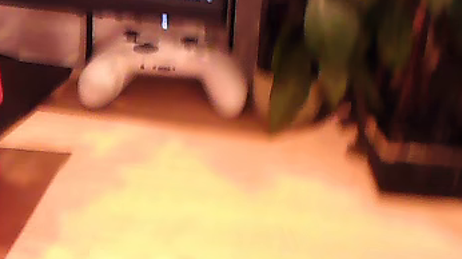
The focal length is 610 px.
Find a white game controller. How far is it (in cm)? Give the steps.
Position in the image: (126, 59)
Opposite edges: (84, 69), (246, 80)
Size in pixels = √((246 - 84)² + (80 - 69)²) = 162 px
True size ≈ 15.2 cm
Distance from the camera = focal length · true size / size in pixels = 610 · 15.2 / 162 = 57.2 cm
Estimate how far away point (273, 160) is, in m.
0.497
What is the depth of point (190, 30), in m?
0.614
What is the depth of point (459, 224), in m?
0.424
